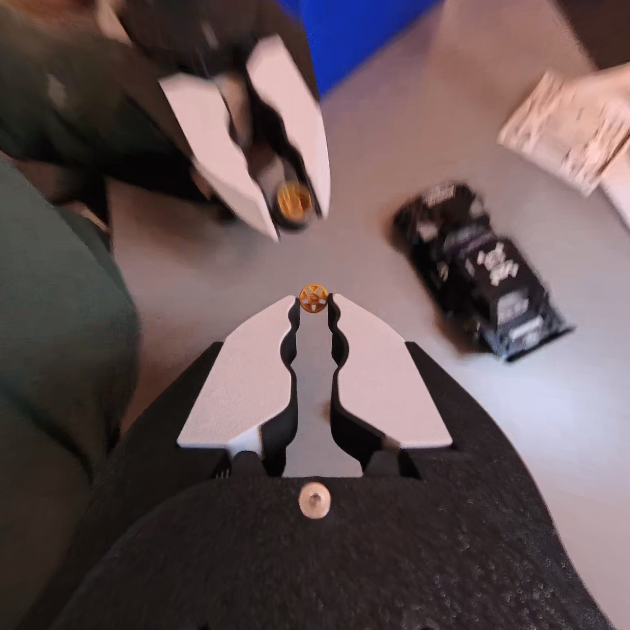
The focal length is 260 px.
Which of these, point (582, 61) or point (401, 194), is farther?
point (582, 61)

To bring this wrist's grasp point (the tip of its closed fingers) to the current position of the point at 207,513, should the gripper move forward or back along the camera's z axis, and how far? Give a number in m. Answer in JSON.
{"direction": "back", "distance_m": 0.097}

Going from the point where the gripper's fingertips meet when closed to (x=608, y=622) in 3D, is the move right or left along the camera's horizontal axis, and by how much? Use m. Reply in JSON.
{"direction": "right", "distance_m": 0.044}

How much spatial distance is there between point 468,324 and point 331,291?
0.389 ft

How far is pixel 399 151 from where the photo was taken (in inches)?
11.12

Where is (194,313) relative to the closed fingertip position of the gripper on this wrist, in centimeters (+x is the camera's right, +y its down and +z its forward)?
(-11.1, 0.7, 9.9)

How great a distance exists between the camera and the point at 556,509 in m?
0.204

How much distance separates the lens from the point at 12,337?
16.3 cm

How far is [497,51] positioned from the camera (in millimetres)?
313

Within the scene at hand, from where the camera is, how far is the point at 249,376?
81 mm

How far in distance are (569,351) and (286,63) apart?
30.6 cm

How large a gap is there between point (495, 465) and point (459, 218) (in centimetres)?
21.9

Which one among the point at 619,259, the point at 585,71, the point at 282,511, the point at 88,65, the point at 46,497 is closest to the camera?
the point at 282,511

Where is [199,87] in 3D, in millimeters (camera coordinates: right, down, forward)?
(-61, -120, 139)

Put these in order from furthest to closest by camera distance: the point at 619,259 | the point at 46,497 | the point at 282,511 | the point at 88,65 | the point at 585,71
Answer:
the point at 585,71 → the point at 619,259 → the point at 88,65 → the point at 46,497 → the point at 282,511

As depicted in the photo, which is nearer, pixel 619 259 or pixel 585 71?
pixel 619 259

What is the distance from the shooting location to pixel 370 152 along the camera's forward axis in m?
0.282

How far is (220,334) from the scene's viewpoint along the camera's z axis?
0.782ft

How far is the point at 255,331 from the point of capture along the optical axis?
10.1 centimetres

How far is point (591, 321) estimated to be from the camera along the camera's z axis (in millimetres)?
239

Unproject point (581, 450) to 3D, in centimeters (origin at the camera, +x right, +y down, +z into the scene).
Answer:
(21.6, 10.9, 21.4)

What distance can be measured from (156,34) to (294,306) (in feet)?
0.517

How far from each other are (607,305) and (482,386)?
143 millimetres

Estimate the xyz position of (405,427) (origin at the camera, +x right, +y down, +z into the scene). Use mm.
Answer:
(23, 28, 66)

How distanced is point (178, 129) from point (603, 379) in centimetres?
36.4

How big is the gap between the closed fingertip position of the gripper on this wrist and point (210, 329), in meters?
0.136

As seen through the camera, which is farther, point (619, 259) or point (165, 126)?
point (619, 259)
